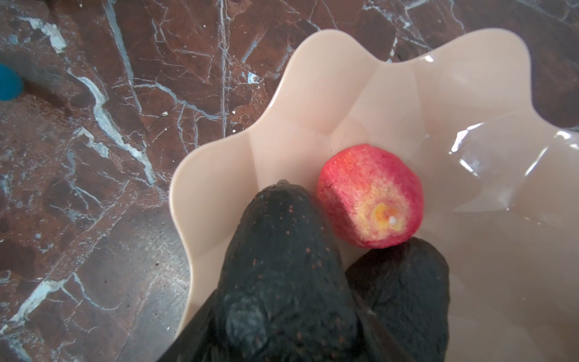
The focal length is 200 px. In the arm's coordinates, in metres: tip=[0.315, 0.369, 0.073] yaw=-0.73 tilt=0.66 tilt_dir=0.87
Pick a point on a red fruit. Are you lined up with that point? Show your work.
Red fruit: pixel (371, 195)
Going straight down, the gripper lands at: (282, 268)
Gap right in the picture ≈ 0.046 m
Gap up in the picture ≈ 0.044 m
Picture right, in the arm's axes = (cos(yaw), sin(yaw)) = (cos(-0.73), sin(-0.73)) = (0.745, -0.667)
Picture up, in the arm's axes = (-sin(yaw), cos(yaw)) = (0.667, 0.745)
Move = gap right × picture right + gap up × picture up = 0.046 × (0.745, -0.667) + 0.044 × (0.667, 0.745) = (0.064, 0.002) m
New position = tip + move = (0.315, 0.369) + (0.064, 0.002) = (0.379, 0.371) m
Length of the move = √(0.064² + 0.002²) = 0.064 m
Lined up (within 0.02 m)? 0.064 ≥ 0.02, so no
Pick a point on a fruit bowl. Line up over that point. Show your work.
Fruit bowl: pixel (443, 108)
Going straight down, the gripper lands at: (282, 268)
Gap right in the picture ≈ 0.104 m
Gap up in the picture ≈ 0.098 m
Picture right, in the arm's axes = (cos(yaw), sin(yaw)) = (cos(-0.73), sin(-0.73)) = (0.745, -0.667)
Picture up, in the arm's axes = (-sin(yaw), cos(yaw)) = (0.667, 0.745)
Move = gap right × picture right + gap up × picture up = 0.104 × (0.745, -0.667) + 0.098 × (0.667, 0.745) = (0.143, 0.004) m
New position = tip + move = (0.315, 0.369) + (0.143, 0.004) = (0.458, 0.373) m
Length of the move = √(0.143² + 0.004²) = 0.143 m
Lined up to begin with (within 0.02 m)? 0.143 ≥ 0.02, so no
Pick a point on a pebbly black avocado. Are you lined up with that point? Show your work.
Pebbly black avocado: pixel (399, 277)
Going straight down, the gripper lands at: (282, 268)
Gap right in the picture ≈ 0.064 m
Gap up in the picture ≈ 0.005 m, ignoring height (the point only appears below the landing spot because of the viewpoint)
Picture right, in the arm's axes = (cos(yaw), sin(yaw)) = (cos(-0.73), sin(-0.73)) = (0.745, -0.667)
Picture up, in the arm's axes = (-sin(yaw), cos(yaw)) = (0.667, 0.745)
Move = gap right × picture right + gap up × picture up = 0.064 × (0.745, -0.667) + 0.005 × (0.667, 0.745) = (0.051, -0.039) m
New position = tip + move = (0.315, 0.369) + (0.051, -0.039) = (0.366, 0.330) m
Length of the move = √(0.051² + (-0.039)²) = 0.064 m
Lined up (within 0.02 m)? 0.064 ≥ 0.02, so no
